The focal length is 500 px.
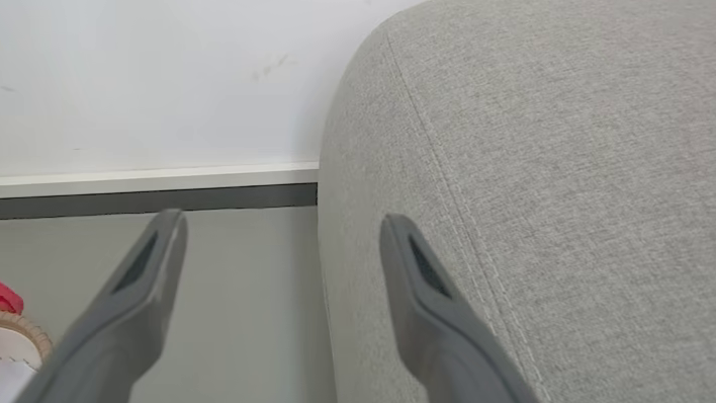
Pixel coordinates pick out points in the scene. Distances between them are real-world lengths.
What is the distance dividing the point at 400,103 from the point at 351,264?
0.10 meters

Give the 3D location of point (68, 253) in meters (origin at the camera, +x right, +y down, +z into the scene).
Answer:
(-0.365, 0.066, 0.577)

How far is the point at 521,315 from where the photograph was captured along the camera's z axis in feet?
0.60

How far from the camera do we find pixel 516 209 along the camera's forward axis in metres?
0.21

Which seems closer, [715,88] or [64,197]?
[715,88]

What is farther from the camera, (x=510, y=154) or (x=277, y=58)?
(x=277, y=58)

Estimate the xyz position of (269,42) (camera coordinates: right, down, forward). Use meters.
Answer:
(-0.093, -0.168, 0.507)

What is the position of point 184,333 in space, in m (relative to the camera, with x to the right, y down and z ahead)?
(-0.190, 0.145, 0.521)

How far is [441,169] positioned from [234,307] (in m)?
0.38

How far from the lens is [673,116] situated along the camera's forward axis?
0.23m

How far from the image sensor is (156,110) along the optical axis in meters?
0.54

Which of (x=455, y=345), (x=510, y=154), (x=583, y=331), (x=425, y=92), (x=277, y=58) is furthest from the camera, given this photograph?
(x=277, y=58)

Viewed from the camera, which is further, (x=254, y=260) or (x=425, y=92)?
(x=254, y=260)

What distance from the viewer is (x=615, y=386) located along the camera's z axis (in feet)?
0.51

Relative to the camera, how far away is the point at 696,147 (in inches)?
8.34

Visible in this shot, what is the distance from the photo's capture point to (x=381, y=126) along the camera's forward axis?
0.29 m

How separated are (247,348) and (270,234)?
165 mm

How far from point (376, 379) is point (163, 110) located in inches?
16.89

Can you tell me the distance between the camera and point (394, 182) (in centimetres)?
26.3

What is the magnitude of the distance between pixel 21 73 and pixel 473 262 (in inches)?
20.34

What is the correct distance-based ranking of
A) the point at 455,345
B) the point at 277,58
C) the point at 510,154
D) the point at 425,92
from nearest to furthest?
the point at 455,345 → the point at 510,154 → the point at 425,92 → the point at 277,58

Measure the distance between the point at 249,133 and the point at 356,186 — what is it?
1.035 feet

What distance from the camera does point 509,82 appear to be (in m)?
0.26
